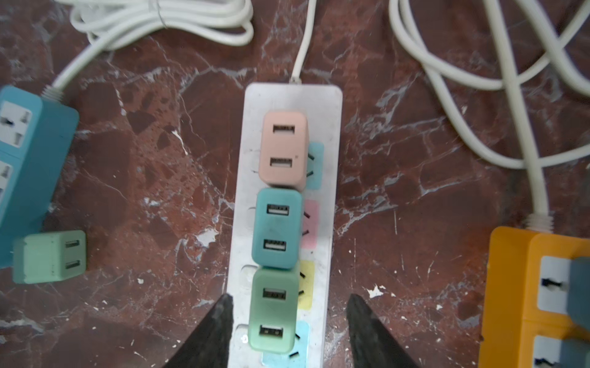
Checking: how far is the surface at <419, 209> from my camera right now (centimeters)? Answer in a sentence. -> Looking through the camera, the surface at <419, 209> is about 17.9 cm away.
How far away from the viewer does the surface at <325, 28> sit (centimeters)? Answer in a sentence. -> Measured from the camera, the surface at <325, 28> is 19.6 cm away.
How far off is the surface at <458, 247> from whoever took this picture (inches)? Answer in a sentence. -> The distance between the lens and the surface at <458, 247> is 6.8 in.
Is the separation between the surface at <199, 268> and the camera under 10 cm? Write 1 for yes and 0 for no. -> 0
